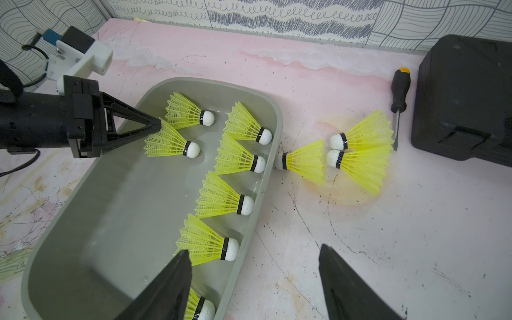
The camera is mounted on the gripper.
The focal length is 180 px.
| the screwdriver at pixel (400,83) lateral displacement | right 255 mm |
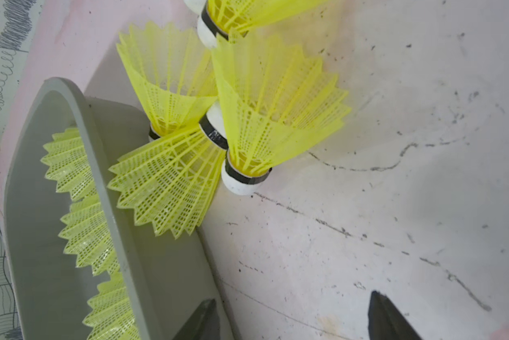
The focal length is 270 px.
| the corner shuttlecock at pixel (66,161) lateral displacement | left 178 mm |
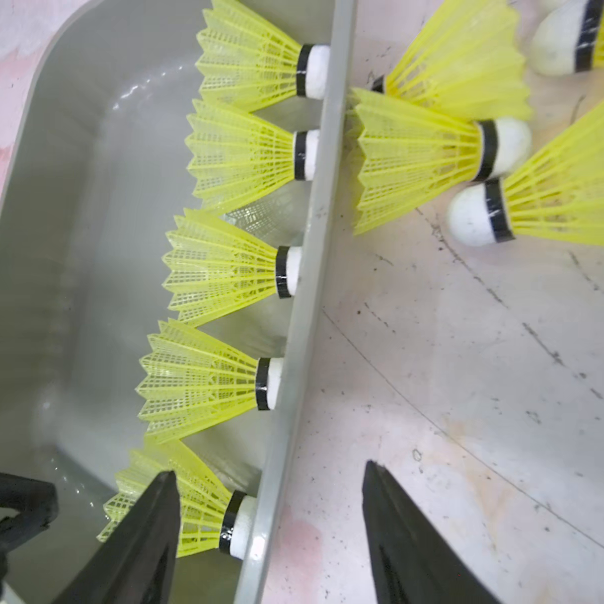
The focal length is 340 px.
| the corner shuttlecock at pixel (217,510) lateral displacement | left 27 mm |
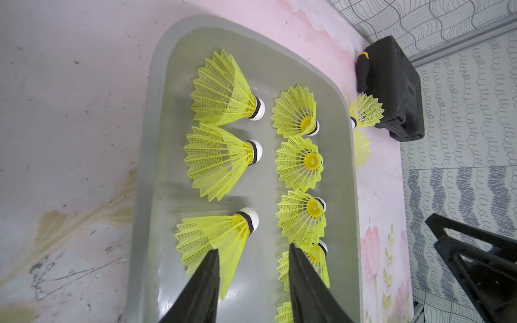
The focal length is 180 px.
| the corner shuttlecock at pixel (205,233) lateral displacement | left 43 mm |
